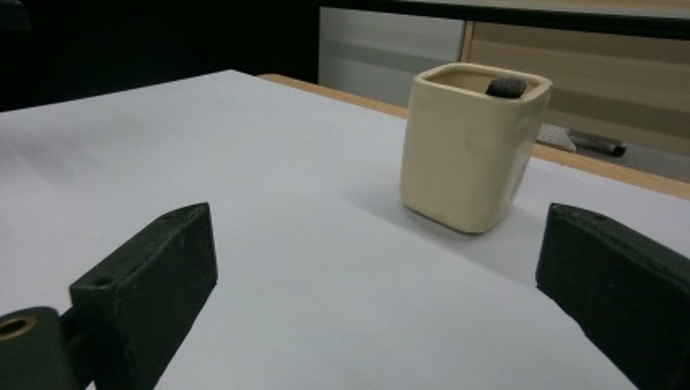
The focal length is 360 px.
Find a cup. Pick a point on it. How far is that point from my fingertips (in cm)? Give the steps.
Where the fingertips would meet: at (372, 215), depth ≈ 11.2 cm
Cup: at (474, 147), depth ≈ 22.7 cm
Forward = object depth − fingertip depth = 22.7 − 11.2 = 11.5 cm
Right of the fingertips ≈ 7.5 cm
Down from the fingertips ≈ -3.7 cm
Total distance = √(forward² + right² + down²) = √(11.5² + 7.5² + (-3.7)²) = 14.2 cm
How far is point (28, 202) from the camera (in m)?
0.295
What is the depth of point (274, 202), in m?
0.303
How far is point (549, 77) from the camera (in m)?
1.241
